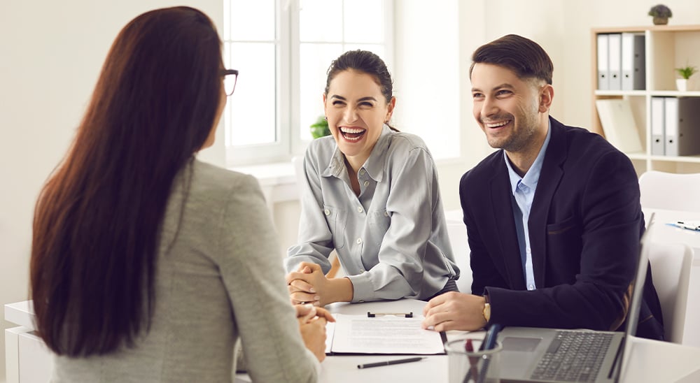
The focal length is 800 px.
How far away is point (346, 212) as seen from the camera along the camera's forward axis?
86.7 inches

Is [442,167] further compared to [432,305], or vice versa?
[442,167]

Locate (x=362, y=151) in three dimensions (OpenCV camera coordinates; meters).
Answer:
(0.04, -0.11, 2.22)

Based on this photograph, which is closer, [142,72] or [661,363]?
[142,72]

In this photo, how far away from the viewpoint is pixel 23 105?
2754 millimetres

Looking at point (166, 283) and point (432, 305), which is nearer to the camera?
point (166, 283)

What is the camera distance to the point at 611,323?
1.71 metres

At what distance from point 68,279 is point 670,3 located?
4.26m

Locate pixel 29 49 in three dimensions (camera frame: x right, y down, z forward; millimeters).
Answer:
(-1101, -486, 2752)

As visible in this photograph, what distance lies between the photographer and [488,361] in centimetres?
115

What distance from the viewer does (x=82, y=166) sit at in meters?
1.04

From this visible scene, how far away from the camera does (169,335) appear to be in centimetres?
104

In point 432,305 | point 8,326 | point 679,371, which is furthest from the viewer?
point 8,326

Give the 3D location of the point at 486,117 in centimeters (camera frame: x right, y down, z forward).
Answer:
(34, -19, 201)

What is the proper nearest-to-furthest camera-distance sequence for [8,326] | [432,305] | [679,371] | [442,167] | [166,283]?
[166,283] → [679,371] → [432,305] → [8,326] → [442,167]

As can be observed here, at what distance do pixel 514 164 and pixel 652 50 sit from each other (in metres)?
2.73

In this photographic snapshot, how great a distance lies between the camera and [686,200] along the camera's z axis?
319 centimetres

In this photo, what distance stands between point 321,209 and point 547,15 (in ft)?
10.3

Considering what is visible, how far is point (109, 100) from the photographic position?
1039 mm

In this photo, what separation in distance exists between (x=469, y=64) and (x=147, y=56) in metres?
3.66

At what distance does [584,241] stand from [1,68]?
1.99 m

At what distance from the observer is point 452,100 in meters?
4.59

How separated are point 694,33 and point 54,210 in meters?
4.19
